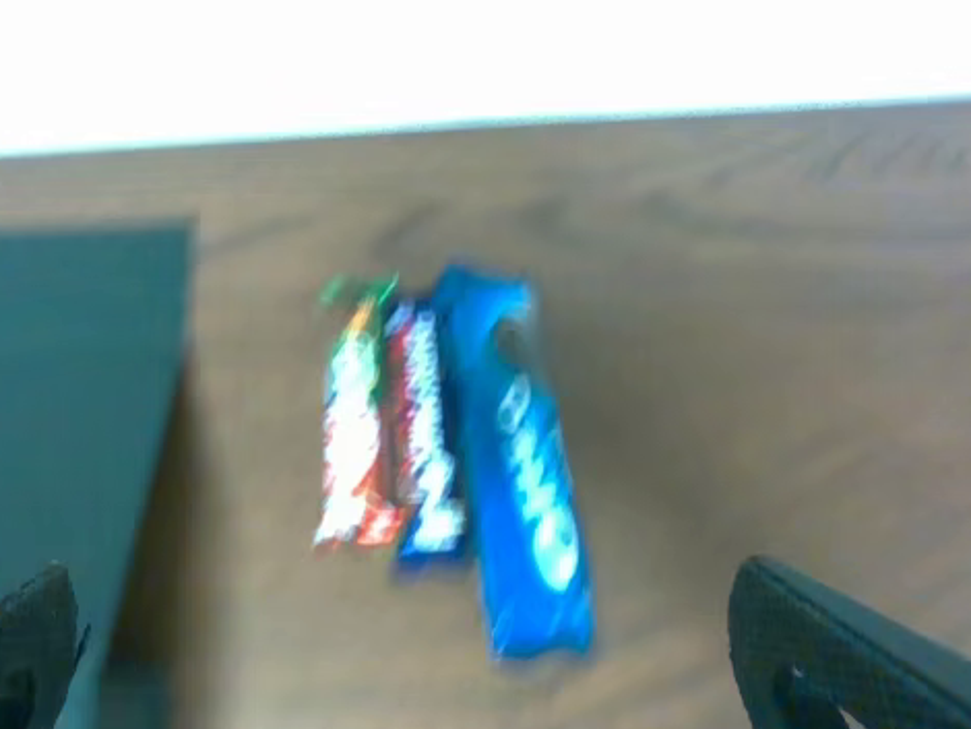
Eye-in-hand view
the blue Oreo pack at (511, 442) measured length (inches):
7
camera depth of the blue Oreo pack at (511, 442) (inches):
12
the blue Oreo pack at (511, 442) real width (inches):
2
